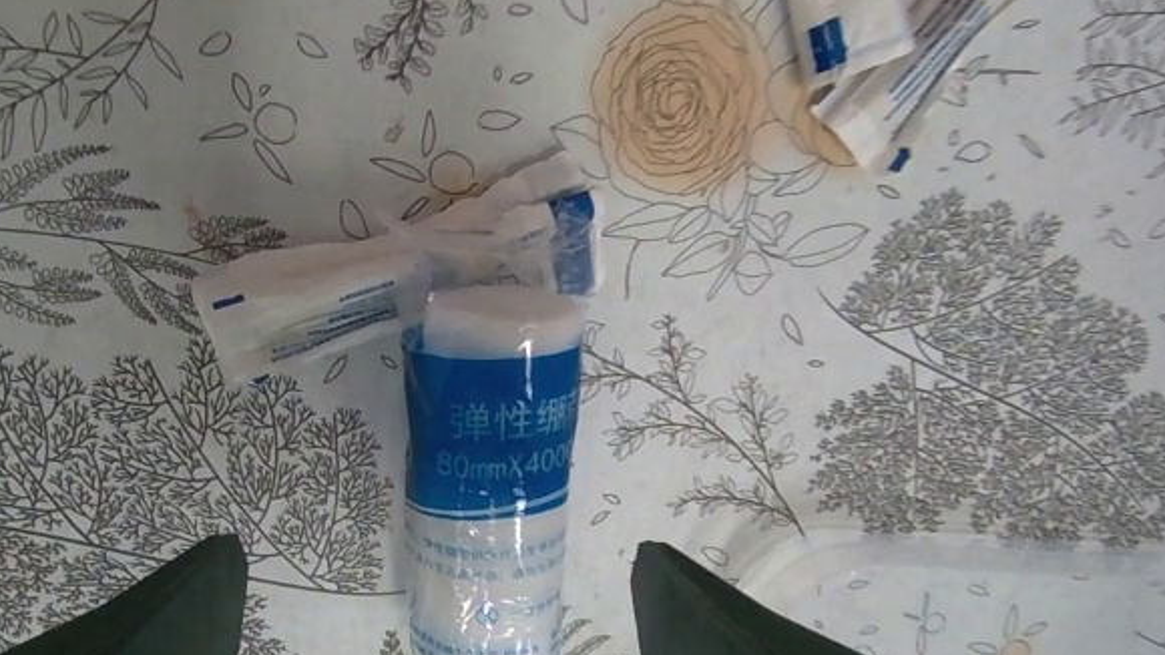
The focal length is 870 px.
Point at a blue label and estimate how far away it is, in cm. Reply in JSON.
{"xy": [495, 408], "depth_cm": 16.0}
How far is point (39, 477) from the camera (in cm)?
18.6
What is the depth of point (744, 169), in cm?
19.0
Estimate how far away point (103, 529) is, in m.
0.19
